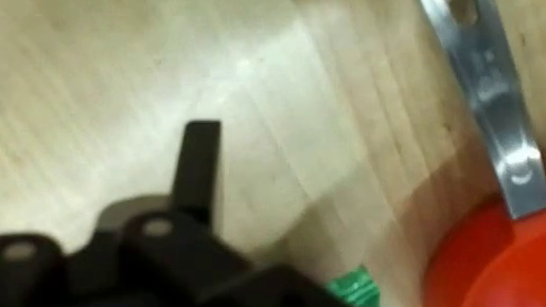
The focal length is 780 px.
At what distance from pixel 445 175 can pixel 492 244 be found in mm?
28

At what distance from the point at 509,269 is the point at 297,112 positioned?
9.0 centimetres

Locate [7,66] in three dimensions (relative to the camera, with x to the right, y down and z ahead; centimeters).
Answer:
(-6.8, -2.3, 20.0)

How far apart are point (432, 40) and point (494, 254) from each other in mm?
63

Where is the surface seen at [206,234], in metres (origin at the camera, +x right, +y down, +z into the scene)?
(-0.010, 0.012, 0.117)

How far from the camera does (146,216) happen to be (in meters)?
0.118

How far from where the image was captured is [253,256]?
239mm

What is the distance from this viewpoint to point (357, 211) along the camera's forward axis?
241mm

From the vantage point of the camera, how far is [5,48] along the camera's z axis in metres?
0.198

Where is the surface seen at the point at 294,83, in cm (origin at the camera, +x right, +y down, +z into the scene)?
(0.6, -2.0, 21.9)

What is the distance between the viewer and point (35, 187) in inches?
8.45

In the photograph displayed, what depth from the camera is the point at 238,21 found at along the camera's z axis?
0.208 metres

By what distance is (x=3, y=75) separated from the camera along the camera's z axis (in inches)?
7.89

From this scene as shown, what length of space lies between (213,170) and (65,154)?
8.8 cm

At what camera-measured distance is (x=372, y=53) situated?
8.67 inches

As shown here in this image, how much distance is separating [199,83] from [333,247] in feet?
0.227

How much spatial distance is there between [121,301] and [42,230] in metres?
0.114

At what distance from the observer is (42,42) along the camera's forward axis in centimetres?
19.9
